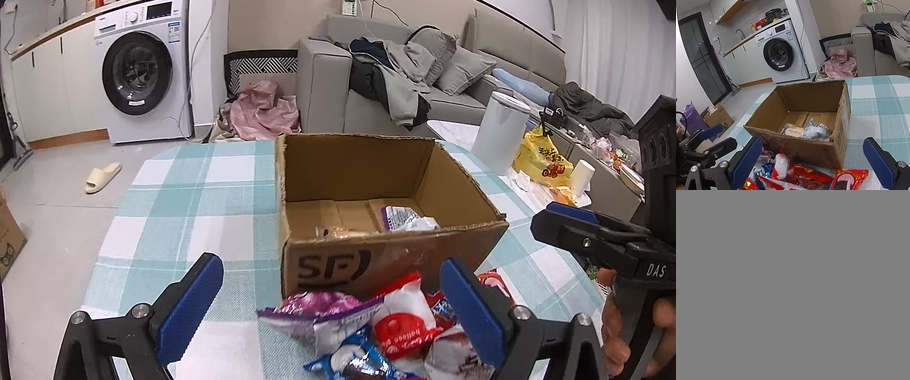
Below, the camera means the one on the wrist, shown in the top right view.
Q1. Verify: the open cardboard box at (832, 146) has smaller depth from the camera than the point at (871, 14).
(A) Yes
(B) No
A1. (A) Yes

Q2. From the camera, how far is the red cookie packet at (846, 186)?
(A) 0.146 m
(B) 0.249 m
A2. (A) 0.146 m

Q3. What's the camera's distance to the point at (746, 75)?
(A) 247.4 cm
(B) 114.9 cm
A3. (A) 247.4 cm

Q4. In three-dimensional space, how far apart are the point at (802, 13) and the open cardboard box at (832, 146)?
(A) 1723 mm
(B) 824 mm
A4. (A) 1723 mm

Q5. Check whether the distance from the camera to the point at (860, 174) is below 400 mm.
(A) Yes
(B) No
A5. (A) Yes

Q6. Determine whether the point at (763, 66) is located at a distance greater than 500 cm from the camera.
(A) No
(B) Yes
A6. (A) No

